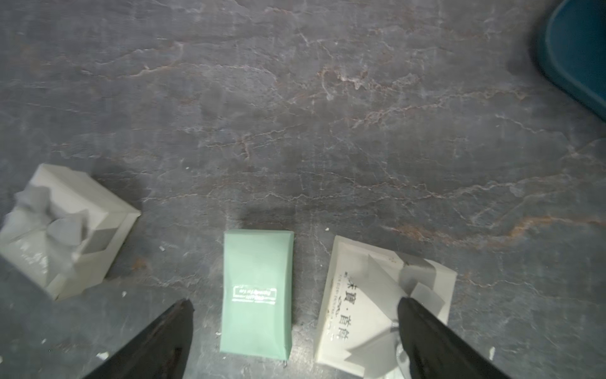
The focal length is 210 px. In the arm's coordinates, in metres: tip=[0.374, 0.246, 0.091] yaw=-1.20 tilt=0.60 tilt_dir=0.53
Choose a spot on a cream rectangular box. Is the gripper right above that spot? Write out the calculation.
Cream rectangular box: pixel (347, 295)
Spot straight below the gripper: (308, 267)
Offset right in the image ≈ 0.027 m
Offset up in the image ≈ -0.007 m
Image right, in the arm's axes = (cos(yaw), sin(yaw)) = (cos(-1.20), sin(-1.20)) = (0.362, -0.932)
Image up, in the arm's axes = (-sin(yaw), cos(yaw)) = (0.932, 0.362)
Move = offset right × image right + offset up × image up = 0.027 × (0.362, -0.932) + (-0.007) × (0.932, 0.362) = (0.003, -0.028) m
New position = tip + move = (0.374, 0.246) + (0.003, -0.028) = (0.377, 0.218) m
Length of the move = √(0.003² + (-0.028)²) = 0.028 m
Lined up (within 0.02 m)? 0.028 ≥ 0.02, so no
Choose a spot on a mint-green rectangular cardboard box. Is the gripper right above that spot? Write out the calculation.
Mint-green rectangular cardboard box: pixel (257, 292)
Spot straight below the gripper: (308, 267)
Offset right in the image ≈ -0.034 m
Offset up in the image ≈ -0.011 m
Image right, in the arm's axes = (cos(yaw), sin(yaw)) = (cos(-1.20), sin(-1.20)) = (0.362, -0.932)
Image up, in the arm's axes = (-sin(yaw), cos(yaw)) = (0.932, 0.362)
Move = offset right × image right + offset up × image up = -0.034 × (0.362, -0.932) + (-0.011) × (0.932, 0.362) = (-0.023, 0.028) m
New position = tip + move = (0.374, 0.246) + (-0.023, 0.028) = (0.351, 0.274) m
Length of the move = √((-0.023)² + 0.028²) = 0.036 m
Lined up (within 0.02 m)? 0.036 ≥ 0.02, so no
